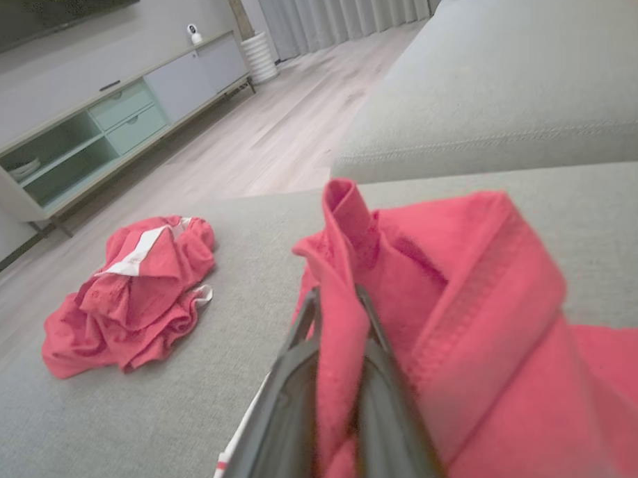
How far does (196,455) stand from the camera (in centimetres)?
20.2

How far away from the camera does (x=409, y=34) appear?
9.265ft

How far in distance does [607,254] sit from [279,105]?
96.90 inches

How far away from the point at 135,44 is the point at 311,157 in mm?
1899

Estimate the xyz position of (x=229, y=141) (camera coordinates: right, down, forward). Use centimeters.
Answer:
(-54.1, -59.1, 217.2)

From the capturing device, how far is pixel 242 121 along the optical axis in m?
2.463

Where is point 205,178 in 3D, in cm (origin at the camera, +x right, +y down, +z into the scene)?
(-58.0, -30.9, 181.7)

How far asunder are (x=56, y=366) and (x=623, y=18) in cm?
96.8

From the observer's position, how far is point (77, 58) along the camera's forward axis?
2204 mm

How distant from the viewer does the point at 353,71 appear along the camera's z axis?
2482 mm

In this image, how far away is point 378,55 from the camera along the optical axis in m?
2.576

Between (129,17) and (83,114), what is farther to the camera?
(129,17)

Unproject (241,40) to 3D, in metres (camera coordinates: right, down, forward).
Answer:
(-0.685, -1.766, 3.224)

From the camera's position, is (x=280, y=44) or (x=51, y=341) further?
(x=280, y=44)

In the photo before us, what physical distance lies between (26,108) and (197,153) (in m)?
0.917

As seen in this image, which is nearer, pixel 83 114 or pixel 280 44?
pixel 83 114

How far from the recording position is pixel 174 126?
2409 millimetres

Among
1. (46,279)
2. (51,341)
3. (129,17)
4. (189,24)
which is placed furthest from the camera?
(189,24)

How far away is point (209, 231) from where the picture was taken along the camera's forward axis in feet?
1.304

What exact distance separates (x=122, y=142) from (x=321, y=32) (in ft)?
7.943

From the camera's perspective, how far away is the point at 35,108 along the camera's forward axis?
2003mm

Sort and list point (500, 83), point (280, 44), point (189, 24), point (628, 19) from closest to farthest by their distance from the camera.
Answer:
point (500, 83)
point (628, 19)
point (189, 24)
point (280, 44)

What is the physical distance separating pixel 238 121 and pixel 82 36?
103.6 cm
